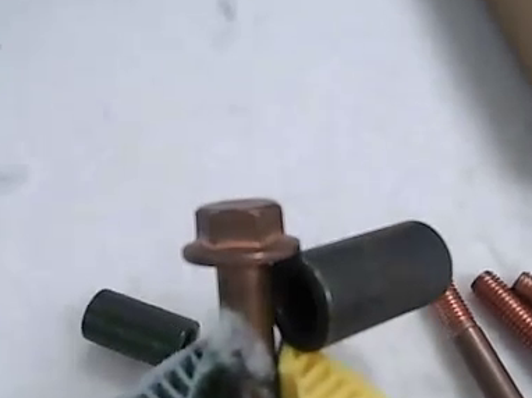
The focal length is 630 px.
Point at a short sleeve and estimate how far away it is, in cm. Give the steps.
Location: (139, 323)
Endpoints: (128, 357), (148, 303)
Size in the image = sqrt((148 - 128)^2 + (357 - 303)^2) = 58 px
True size: about 1.8 cm
Distance from the camera = focal length * true size / size in the image = 630 * 1.8 / 58 = 19.6 cm
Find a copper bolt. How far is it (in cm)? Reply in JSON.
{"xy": [234, 235], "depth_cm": 10.7}
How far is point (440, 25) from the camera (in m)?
0.273
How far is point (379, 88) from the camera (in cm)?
26.1
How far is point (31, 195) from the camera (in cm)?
25.6
